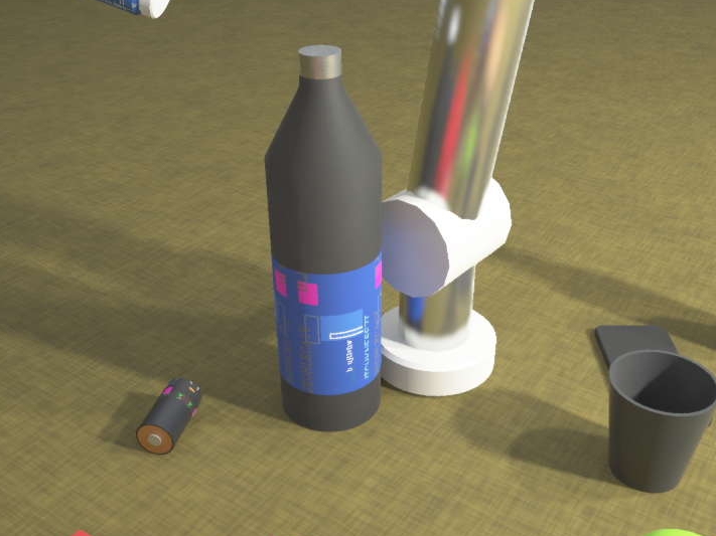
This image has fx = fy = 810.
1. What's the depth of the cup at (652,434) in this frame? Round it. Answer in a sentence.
The scene depth at the cup at (652,434) is 59 cm.
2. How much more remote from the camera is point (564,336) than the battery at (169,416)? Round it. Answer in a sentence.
Compared with the battery at (169,416), point (564,336) is farther from the lens by 15 cm.
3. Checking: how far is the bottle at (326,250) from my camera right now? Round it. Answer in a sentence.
Relative to the camera, the bottle at (326,250) sits at a depth of 60 cm.
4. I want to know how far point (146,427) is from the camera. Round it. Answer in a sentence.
In camera coordinates, point (146,427) has a depth of 65 cm.
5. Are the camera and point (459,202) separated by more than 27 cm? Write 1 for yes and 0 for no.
1
